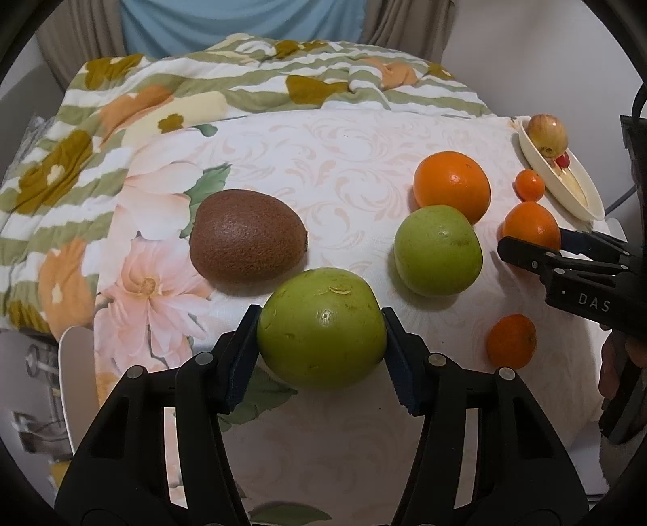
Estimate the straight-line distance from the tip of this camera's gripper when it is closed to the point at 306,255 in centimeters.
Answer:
3.7

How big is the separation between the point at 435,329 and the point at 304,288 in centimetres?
9.2

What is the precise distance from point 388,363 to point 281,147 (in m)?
0.179

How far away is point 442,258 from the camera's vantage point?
10.9cm

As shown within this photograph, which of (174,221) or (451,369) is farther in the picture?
(174,221)

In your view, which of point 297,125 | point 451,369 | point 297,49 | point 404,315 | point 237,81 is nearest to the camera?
point 451,369

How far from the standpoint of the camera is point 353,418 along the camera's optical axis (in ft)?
0.351

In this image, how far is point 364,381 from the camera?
0.385ft

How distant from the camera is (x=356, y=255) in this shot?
0.504 feet

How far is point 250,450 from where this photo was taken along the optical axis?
9.3cm

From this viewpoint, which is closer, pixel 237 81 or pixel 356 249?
pixel 356 249

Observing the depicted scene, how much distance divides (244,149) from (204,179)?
44 mm

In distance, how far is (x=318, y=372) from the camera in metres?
0.082

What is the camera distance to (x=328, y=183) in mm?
181

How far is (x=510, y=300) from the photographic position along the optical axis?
0.145 metres

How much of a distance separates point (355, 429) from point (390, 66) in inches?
40.06

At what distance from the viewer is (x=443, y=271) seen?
0.364 ft

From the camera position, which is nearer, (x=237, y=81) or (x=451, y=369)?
(x=451, y=369)

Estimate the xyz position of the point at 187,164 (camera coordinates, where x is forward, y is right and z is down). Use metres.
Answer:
(0.182, -0.115, -0.071)

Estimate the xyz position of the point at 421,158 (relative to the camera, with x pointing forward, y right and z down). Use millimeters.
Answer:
(207, 90, -82)

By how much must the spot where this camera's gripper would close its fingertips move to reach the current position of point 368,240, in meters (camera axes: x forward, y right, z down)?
(0.029, 0.030, -0.039)

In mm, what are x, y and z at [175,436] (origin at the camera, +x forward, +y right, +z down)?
(90, -82, 105)

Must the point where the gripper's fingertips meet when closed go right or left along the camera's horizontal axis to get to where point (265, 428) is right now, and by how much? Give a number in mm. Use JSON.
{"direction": "left", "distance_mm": 29}

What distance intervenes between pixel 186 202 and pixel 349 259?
0.124 meters

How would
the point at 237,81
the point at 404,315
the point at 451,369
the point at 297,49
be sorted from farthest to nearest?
1. the point at 297,49
2. the point at 237,81
3. the point at 404,315
4. the point at 451,369

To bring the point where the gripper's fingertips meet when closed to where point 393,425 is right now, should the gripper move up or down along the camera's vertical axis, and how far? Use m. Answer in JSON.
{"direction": "down", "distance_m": 0.061}

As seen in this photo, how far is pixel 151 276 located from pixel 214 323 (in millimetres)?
56
